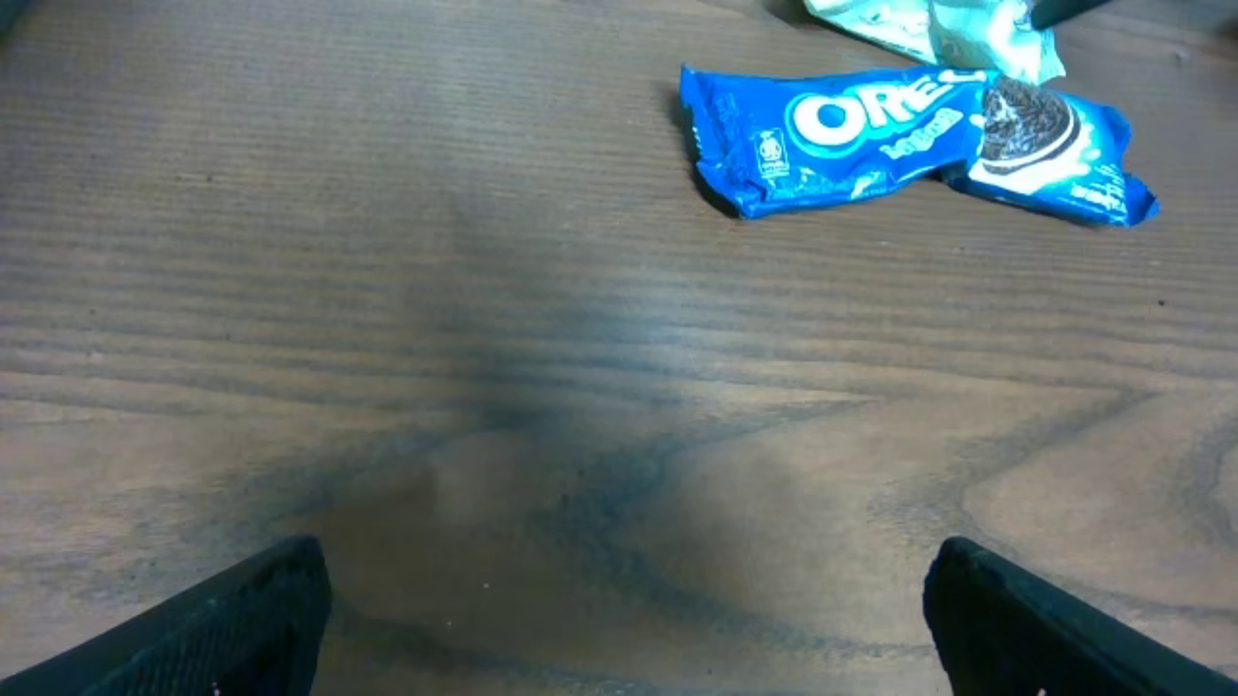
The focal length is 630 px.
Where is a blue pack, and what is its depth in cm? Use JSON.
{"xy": [815, 142], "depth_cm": 21.6}
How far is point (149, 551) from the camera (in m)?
0.152
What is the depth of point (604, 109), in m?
0.238
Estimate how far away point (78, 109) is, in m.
0.199
